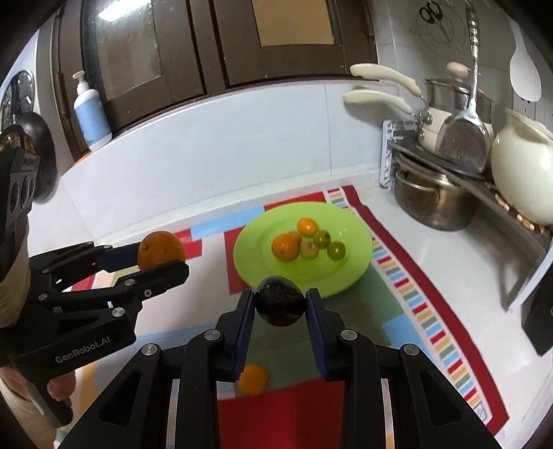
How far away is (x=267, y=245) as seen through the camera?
0.356 meters

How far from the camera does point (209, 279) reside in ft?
1.062

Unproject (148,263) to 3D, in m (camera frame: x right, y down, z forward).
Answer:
(-0.092, 0.018, 0.129)

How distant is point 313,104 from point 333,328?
38.3cm

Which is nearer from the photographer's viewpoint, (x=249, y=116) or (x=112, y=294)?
(x=112, y=294)

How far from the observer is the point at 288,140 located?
372 millimetres

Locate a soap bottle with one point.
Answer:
(88, 114)

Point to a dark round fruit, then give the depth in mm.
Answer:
[280, 306], 109 mm

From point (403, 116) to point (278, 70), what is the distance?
0.300 m

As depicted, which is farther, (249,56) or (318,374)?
(249,56)

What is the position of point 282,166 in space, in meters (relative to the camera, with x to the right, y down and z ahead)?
(0.006, -0.141, 0.404)

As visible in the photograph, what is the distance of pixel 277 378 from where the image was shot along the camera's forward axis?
0.198 m

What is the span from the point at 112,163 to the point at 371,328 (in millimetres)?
509

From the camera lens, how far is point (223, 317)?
9.4cm

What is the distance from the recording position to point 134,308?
0.085 meters

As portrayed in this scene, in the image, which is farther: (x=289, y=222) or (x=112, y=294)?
(x=289, y=222)

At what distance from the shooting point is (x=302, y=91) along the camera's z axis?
1.040ft

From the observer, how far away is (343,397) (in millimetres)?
169

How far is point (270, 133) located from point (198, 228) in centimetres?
23.1
